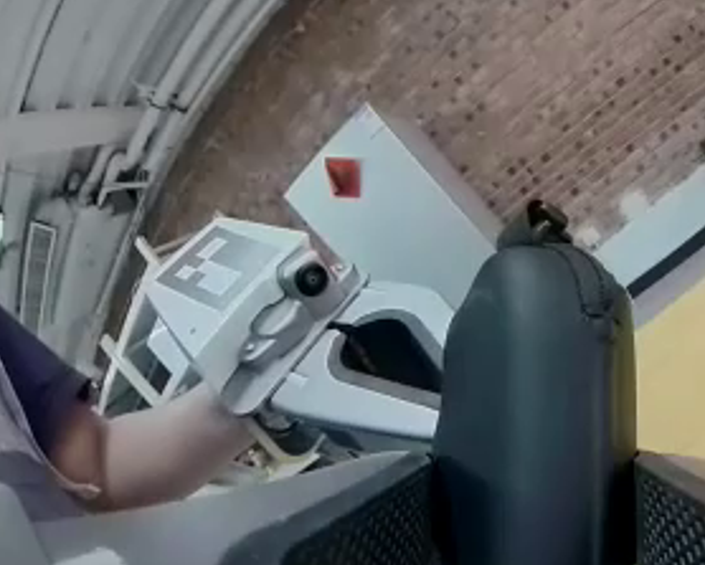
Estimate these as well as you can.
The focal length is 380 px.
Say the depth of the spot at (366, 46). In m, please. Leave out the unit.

1.874

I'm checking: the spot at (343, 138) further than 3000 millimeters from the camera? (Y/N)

N

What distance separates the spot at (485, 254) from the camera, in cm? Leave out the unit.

139.0

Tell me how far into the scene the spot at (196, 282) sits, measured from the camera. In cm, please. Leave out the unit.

21.1

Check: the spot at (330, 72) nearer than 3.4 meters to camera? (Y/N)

Y

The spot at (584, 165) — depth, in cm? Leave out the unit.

158.9

